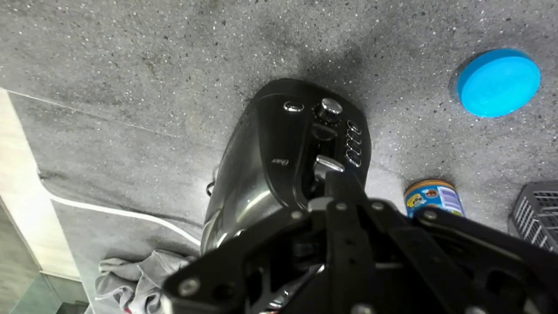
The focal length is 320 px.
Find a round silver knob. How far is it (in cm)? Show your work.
Pixel: (330, 109)
Opposite edges: (319, 105), (339, 115)
Apparent span = √((339 − 319)² + (115 − 105)²) = 22 px
True span ≈ 2.3 cm
Distance = focal length × true span ÷ apparent span = 320 × 2.3 ÷ 22 = 33.5 cm
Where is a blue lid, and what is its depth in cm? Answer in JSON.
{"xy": [498, 82], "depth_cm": 33.4}
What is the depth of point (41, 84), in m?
0.44
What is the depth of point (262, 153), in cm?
28.0
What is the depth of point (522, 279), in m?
0.10
